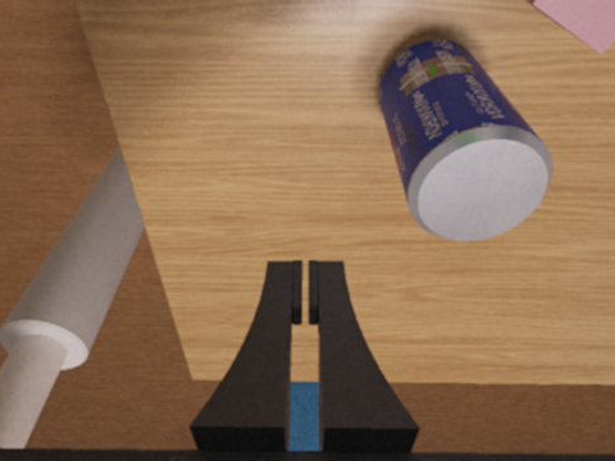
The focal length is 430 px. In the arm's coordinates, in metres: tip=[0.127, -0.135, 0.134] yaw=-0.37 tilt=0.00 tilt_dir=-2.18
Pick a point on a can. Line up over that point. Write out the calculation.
Can: at (460, 144)
Spot straight below the gripper: (307, 17)
Offset right in the picture: about 0.066 m
Offset up in the picture: about -0.018 m
Picture right, in the arm's axes = (cos(yaw), sin(yaw)) = (cos(-0.37), sin(-0.37)) = (0.932, -0.362)
Picture up, in the arm's axes = (-sin(yaw), cos(yaw)) = (0.362, 0.932)
Move = offset right * picture right + offset up * picture up = 0.066 * (0.932, -0.362) + (-0.018) * (0.362, 0.932) = (0.055, -0.041) m
New position = tip + move = (0.127, -0.135) + (0.055, -0.041) = (0.182, -0.176) m
Distance to move = sqrt(0.055^2 + (-0.041)^2) = 0.069 m
Lined up before moving (within 0.02 m)? 0.069 >= 0.02, so no
